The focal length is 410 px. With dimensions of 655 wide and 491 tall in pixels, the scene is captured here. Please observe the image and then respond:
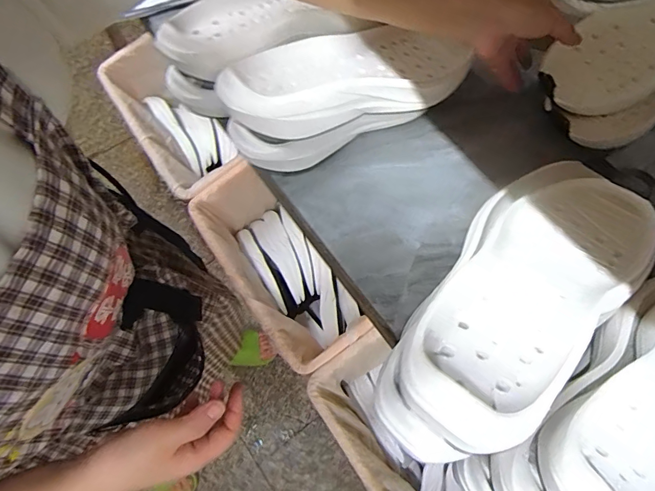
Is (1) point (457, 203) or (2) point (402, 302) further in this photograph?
(1) point (457, 203)

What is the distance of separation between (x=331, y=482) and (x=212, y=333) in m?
0.751

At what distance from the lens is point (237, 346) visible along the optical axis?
2.856 ft

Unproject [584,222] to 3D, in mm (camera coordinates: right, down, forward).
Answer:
(222, -20, 355)

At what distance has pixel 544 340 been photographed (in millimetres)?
262

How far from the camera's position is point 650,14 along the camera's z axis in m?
0.473

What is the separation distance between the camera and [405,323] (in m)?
0.389

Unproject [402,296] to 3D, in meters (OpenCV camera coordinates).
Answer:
(0.073, 0.050, 0.401)

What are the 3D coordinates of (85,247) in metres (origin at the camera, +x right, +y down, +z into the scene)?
(-0.153, 0.001, 0.260)

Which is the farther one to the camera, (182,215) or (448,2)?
(182,215)

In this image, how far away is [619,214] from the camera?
0.360 meters

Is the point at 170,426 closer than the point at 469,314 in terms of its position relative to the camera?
No

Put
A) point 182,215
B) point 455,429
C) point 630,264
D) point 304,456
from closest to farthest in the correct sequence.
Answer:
point 455,429, point 630,264, point 182,215, point 304,456

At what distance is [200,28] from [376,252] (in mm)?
291

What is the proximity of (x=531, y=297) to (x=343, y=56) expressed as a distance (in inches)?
11.88

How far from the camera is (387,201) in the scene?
444 millimetres

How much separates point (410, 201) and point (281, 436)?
1028 millimetres

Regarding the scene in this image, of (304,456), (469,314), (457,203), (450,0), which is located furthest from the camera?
(304,456)

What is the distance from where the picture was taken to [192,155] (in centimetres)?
116.1

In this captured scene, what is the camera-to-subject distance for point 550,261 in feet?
1.051

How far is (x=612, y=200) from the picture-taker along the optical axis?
0.370 meters

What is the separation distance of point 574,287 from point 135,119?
1.038 meters

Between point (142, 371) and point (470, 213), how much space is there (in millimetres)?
395
